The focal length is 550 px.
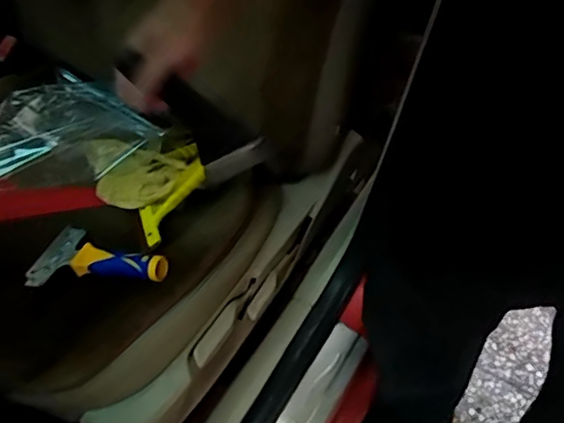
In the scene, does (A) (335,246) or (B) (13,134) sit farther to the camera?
(A) (335,246)

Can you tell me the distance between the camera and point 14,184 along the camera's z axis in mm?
716

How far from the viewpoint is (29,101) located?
0.754m

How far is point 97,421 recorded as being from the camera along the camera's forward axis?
627mm

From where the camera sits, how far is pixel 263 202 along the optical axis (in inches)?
30.55

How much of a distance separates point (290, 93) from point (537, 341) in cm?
82.0

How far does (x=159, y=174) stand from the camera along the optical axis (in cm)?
75.6

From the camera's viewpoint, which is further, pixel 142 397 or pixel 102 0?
pixel 102 0

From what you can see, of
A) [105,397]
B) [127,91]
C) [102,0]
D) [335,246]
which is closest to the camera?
[127,91]

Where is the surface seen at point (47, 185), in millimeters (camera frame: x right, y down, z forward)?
(-316, -36, 736)

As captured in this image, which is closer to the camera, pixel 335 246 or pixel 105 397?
pixel 105 397

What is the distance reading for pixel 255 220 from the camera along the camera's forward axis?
0.755m

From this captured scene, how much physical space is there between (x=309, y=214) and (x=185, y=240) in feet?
0.678

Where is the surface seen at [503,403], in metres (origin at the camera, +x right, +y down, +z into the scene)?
(0.446, 0.387, 1.098)

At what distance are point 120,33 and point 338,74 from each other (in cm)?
38.0

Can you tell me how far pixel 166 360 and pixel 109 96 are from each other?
14.55 inches

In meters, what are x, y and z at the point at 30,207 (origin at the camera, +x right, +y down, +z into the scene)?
(-0.327, -0.006, 0.709)

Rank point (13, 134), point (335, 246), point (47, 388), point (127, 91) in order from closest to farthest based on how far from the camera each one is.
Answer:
point (127, 91) → point (47, 388) → point (13, 134) → point (335, 246)

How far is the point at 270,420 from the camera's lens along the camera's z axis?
2.561 feet

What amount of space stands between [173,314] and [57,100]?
1.129 ft

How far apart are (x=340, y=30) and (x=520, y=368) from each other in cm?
85.7

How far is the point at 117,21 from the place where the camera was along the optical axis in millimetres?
818

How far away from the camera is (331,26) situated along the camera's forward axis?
0.604m
